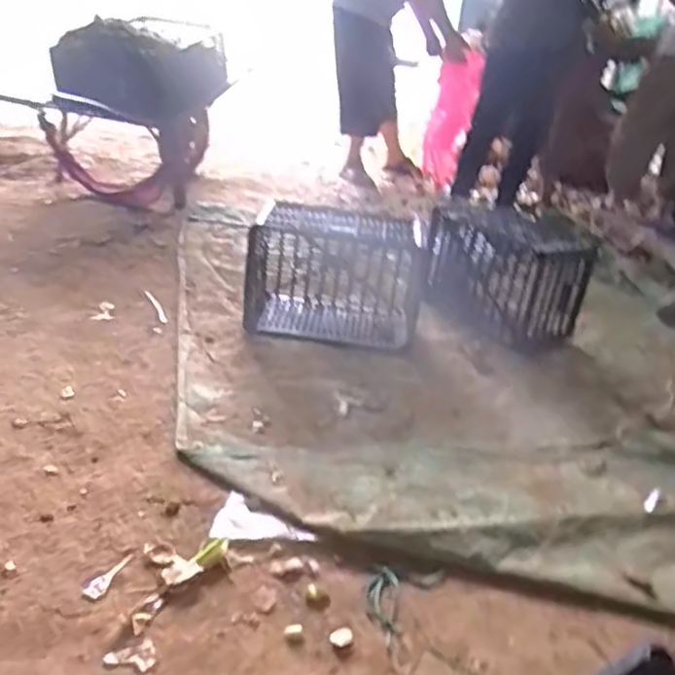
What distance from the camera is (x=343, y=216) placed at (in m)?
1.857

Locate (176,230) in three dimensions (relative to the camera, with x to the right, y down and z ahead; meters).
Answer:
(-0.599, -0.397, 2.533)

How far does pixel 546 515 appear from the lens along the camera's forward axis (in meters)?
1.209

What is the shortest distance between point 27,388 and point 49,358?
13.8 centimetres

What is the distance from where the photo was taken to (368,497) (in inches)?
47.66

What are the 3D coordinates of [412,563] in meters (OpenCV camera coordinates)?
(0.119, 0.356, 1.071)

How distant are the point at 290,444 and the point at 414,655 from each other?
0.520m

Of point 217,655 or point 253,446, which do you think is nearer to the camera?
point 217,655

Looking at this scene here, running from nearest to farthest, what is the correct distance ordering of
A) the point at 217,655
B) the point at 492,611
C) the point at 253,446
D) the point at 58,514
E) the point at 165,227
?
1. the point at 217,655
2. the point at 492,611
3. the point at 58,514
4. the point at 253,446
5. the point at 165,227

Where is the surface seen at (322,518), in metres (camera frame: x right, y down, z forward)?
(-0.026, 0.308, 1.157)

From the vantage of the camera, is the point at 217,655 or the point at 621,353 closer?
the point at 217,655

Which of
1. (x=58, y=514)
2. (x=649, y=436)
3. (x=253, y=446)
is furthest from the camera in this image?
(x=649, y=436)

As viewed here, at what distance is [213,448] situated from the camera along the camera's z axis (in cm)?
129.9

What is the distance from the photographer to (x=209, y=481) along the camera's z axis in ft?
3.995

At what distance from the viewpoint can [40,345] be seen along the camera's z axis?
5.338ft

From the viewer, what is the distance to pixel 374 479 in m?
1.268

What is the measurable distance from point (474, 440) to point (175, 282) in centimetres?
111.0

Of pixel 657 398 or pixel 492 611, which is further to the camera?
pixel 657 398

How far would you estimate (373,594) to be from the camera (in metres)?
1.012

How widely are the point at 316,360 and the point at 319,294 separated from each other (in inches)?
13.99

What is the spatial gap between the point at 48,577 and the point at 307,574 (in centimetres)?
38.2

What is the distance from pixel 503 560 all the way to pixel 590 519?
0.224m

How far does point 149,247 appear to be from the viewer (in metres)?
2.360
